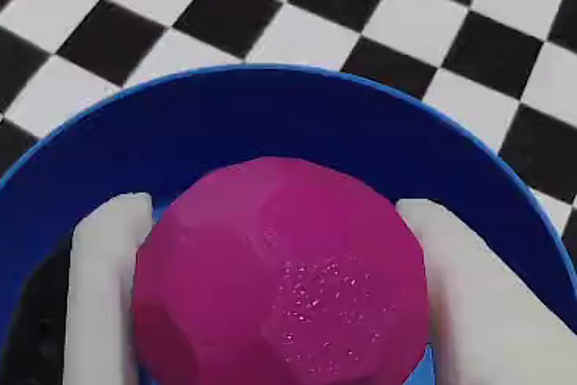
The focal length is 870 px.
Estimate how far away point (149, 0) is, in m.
0.21
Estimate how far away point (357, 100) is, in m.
0.15
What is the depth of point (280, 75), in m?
0.15
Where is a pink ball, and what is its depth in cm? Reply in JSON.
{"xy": [280, 305], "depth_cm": 8.7}
